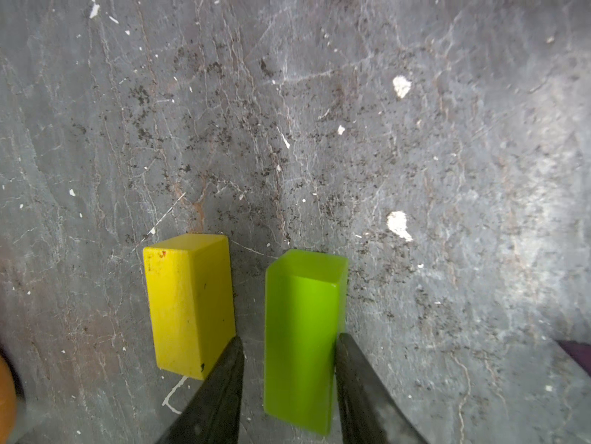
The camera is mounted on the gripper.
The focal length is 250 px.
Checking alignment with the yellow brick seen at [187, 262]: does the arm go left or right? Left
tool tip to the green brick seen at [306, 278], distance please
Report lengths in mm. 31 millimetres
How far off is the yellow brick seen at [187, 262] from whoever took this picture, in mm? 108 millimetres
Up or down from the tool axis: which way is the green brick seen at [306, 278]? Up
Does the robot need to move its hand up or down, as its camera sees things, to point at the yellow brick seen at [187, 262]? Up
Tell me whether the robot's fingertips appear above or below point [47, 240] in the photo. Below
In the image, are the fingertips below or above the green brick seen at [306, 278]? Below
